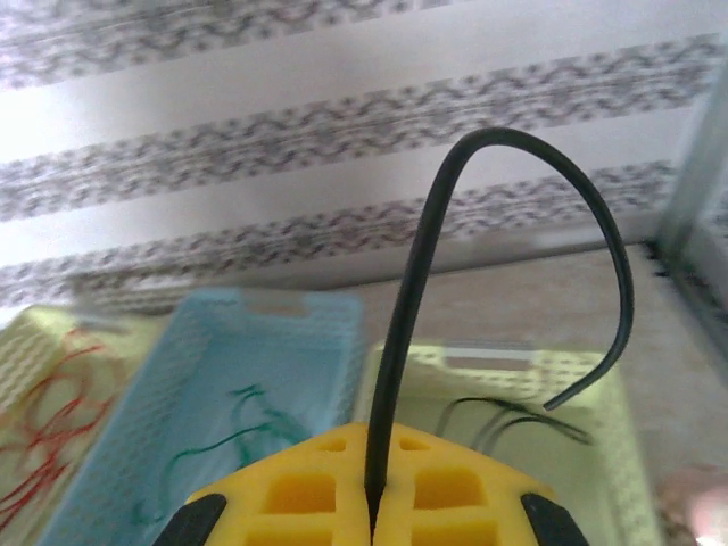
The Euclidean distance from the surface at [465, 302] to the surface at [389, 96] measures 25.1 cm.
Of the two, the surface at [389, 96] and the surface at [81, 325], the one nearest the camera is the surface at [389, 96].
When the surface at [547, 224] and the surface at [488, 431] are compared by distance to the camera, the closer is the surface at [488, 431].
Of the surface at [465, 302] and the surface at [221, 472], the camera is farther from the surface at [465, 302].
